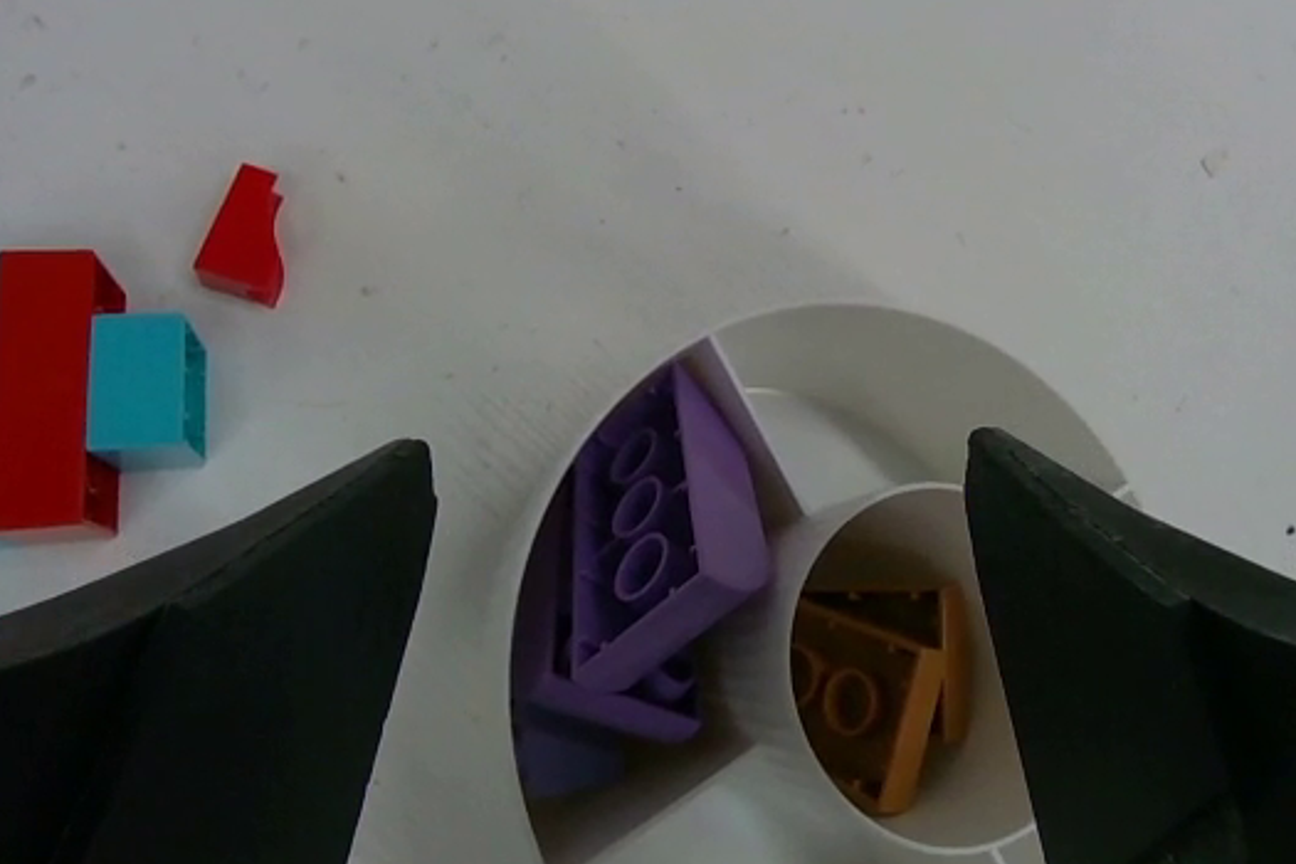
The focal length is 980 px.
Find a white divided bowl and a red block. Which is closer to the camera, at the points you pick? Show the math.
White divided bowl: pixel (852, 403), depth ≈ 27.2 cm
Red block: pixel (45, 482), depth ≈ 20.7 cm
Comparison: 20.7 < 27.2
Closer: red block
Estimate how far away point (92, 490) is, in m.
0.216
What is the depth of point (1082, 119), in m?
0.378
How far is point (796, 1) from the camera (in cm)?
35.0
